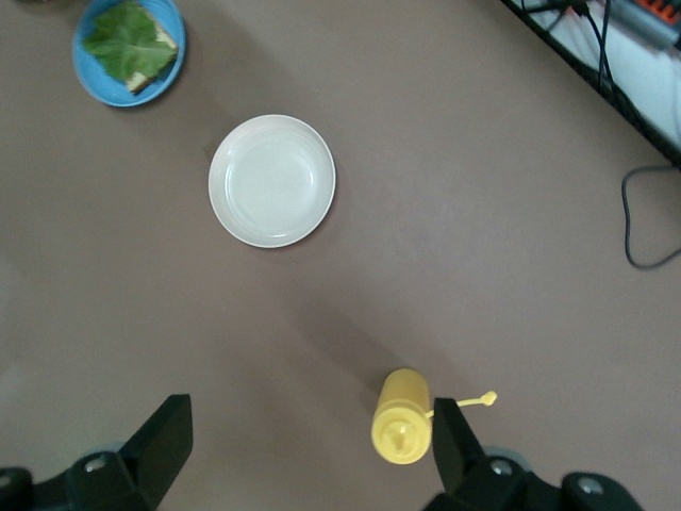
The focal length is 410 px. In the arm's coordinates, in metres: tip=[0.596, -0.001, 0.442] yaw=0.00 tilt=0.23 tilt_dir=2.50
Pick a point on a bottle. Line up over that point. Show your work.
Bottle: at (400, 417)
Where the gripper would land: (389, 303)
Offset right in the image ≈ 0.022 m
Offset up in the image ≈ -0.105 m
Image right, in the arm's axes = (cos(yaw), sin(yaw)) = (cos(0.00), sin(0.00)) = (1.000, 0.000)
Image up, in the arm's axes = (-sin(yaw), cos(yaw)) = (0.000, 1.000)
Move = offset right × image right + offset up × image up = 0.022 × (1.000, 0.000) + (-0.105) × (0.000, 1.000) = (0.022, -0.105) m
New position = tip + move = (0.596, -0.001) + (0.022, -0.105) = (0.618, -0.106) m
Length of the move = √(0.022² + (-0.105)²) = 0.107 m
Lined up before the move (within 0.02 m)? 0.107 ≥ 0.02, so no
